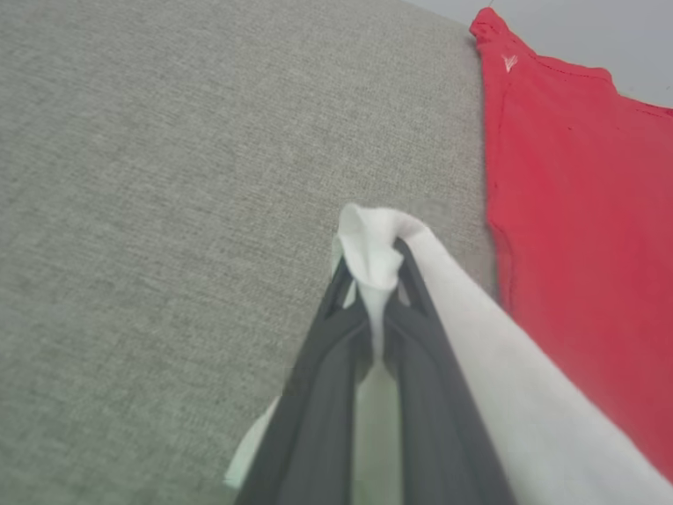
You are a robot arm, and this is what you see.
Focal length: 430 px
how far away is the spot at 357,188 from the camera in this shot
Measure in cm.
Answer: 16.5 cm
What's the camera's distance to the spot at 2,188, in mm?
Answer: 137 mm
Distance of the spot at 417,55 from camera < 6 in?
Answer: no
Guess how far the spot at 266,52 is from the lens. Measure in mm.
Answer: 209 mm
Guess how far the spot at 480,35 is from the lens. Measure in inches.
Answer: 11.1 in
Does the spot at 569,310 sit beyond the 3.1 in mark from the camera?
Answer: yes
